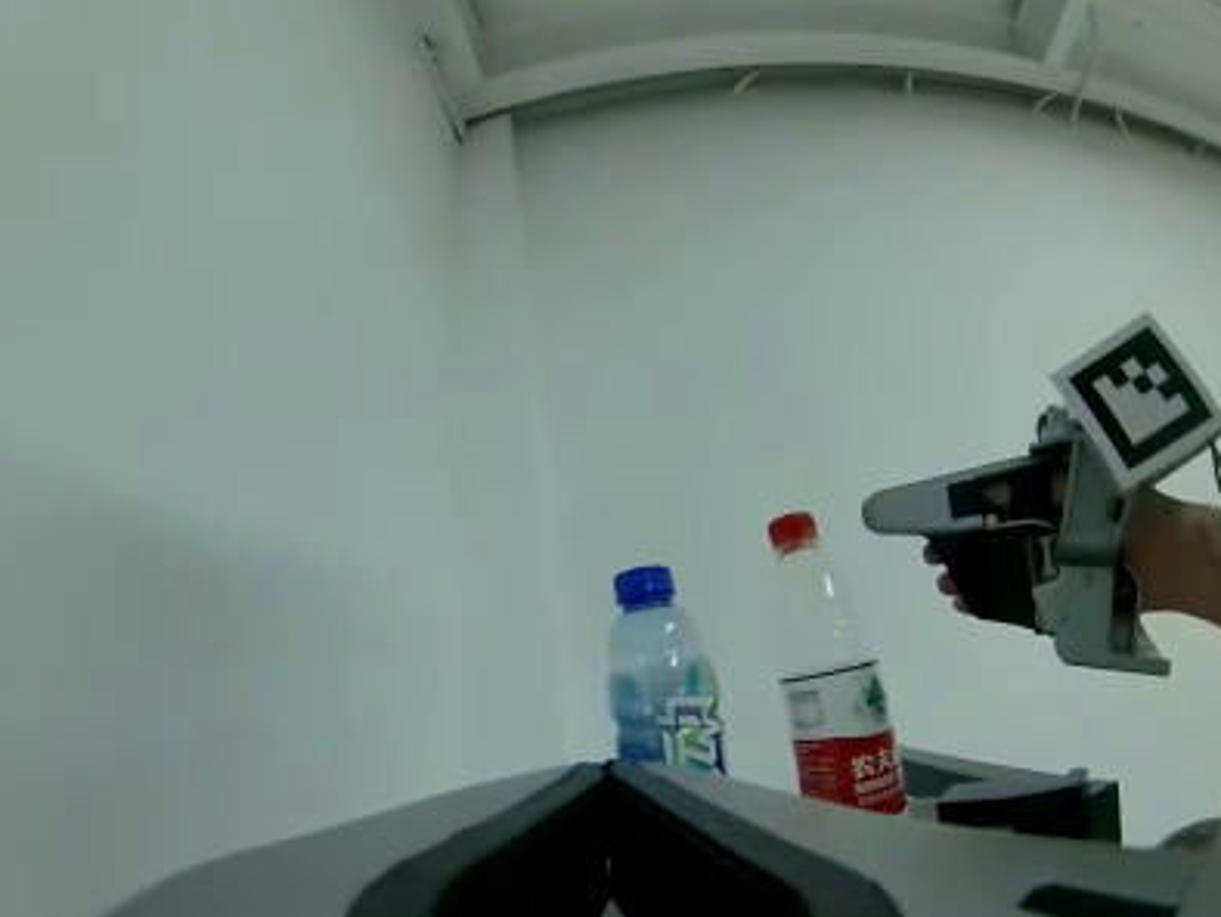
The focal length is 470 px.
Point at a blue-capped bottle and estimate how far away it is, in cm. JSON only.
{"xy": [664, 683], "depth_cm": 25.8}
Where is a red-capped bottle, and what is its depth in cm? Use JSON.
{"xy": [832, 701], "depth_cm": 23.6}
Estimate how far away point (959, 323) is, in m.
0.774
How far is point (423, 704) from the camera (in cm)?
53.3
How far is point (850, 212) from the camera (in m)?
0.893
